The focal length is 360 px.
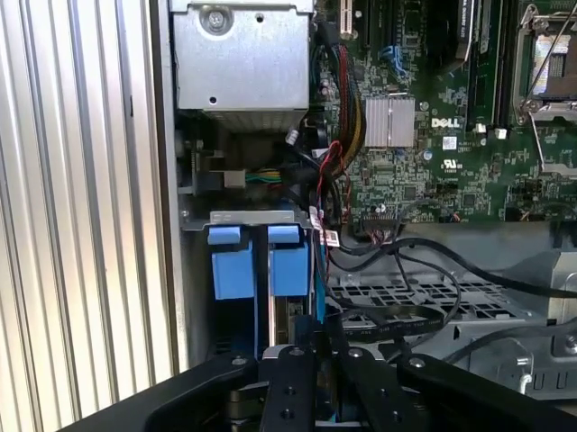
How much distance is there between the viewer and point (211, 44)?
0.536ft

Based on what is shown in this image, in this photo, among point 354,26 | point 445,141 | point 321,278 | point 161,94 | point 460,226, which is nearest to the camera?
point 161,94

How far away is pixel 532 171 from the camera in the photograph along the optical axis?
1.111 ft

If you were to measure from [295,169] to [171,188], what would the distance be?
0.385ft

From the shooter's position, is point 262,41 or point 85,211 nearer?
point 262,41

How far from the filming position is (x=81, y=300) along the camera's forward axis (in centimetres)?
34.0

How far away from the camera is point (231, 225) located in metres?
0.190

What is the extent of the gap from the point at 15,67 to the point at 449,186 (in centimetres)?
39.9

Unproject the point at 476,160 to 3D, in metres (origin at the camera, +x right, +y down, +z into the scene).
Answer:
(0.176, -0.056, 0.331)

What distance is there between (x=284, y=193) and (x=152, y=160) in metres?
0.140

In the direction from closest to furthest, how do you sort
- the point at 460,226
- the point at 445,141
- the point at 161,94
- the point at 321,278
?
1. the point at 161,94
2. the point at 321,278
3. the point at 445,141
4. the point at 460,226

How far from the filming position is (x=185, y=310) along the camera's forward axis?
186 millimetres

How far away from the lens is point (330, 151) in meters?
0.261

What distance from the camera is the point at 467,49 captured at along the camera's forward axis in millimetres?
249

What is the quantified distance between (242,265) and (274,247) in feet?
0.063

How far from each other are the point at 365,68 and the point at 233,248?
0.694ft

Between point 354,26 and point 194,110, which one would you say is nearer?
point 194,110

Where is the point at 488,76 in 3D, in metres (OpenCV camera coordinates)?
(0.170, -0.123, 0.300)

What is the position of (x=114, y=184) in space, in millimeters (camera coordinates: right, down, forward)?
(-161, -33, 329)

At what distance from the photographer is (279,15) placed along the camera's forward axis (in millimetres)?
164

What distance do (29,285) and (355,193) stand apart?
1.044 feet

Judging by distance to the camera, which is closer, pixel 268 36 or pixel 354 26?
pixel 268 36

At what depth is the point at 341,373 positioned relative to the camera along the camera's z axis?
0.352 feet
